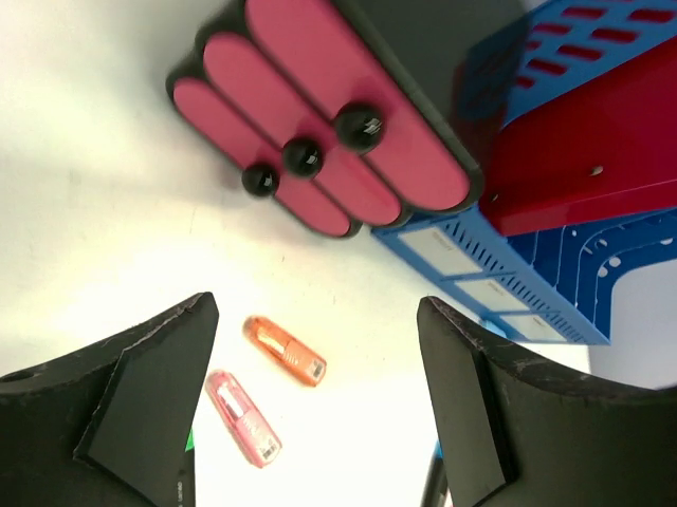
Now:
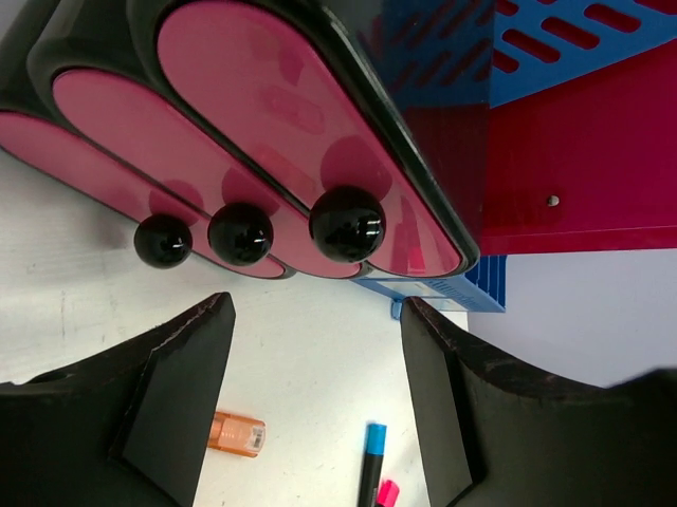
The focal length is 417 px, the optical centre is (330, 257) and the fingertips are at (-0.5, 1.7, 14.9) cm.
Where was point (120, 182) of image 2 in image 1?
[238, 134]
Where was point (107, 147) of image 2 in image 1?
[230, 98]
